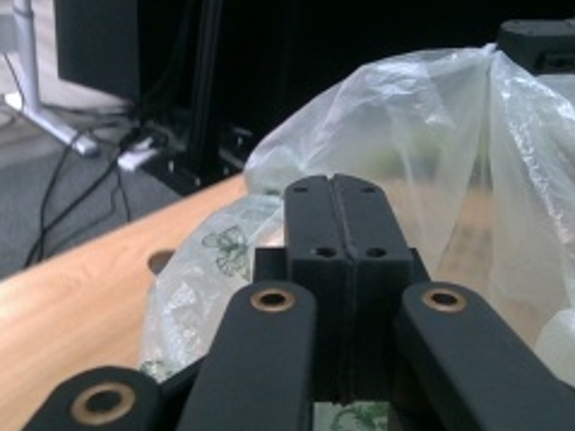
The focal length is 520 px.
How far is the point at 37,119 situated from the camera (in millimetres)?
1945

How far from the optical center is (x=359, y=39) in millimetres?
1547

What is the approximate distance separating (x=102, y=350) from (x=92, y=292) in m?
0.08

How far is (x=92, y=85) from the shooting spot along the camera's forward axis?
2.02m

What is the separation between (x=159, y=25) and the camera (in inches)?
70.28

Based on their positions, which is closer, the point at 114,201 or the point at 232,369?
the point at 232,369

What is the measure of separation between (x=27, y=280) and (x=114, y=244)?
101 millimetres

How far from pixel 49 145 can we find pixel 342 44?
107.8 centimetres

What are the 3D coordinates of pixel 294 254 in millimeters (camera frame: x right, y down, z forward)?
(1, 7, 88)

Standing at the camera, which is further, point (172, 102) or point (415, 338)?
point (172, 102)

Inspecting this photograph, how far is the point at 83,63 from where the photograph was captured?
1998mm

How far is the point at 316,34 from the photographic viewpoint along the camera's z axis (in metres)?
1.61

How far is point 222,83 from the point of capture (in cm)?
169.8

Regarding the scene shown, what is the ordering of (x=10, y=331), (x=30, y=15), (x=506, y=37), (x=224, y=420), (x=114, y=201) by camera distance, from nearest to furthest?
(x=224, y=420)
(x=506, y=37)
(x=10, y=331)
(x=114, y=201)
(x=30, y=15)

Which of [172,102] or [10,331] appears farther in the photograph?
[172,102]

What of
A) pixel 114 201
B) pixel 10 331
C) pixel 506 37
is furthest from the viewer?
pixel 114 201

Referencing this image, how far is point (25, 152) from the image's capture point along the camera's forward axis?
179.8cm

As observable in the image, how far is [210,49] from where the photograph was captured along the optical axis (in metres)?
1.60

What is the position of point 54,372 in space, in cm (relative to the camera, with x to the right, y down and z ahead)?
(-20.0, 13.5, 44.6)

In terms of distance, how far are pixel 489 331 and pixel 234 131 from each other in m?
1.84

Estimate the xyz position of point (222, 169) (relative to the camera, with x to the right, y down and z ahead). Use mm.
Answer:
(-228, -160, 1860)

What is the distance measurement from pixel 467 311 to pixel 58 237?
5.185 feet

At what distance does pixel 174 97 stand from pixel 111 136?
0.28m
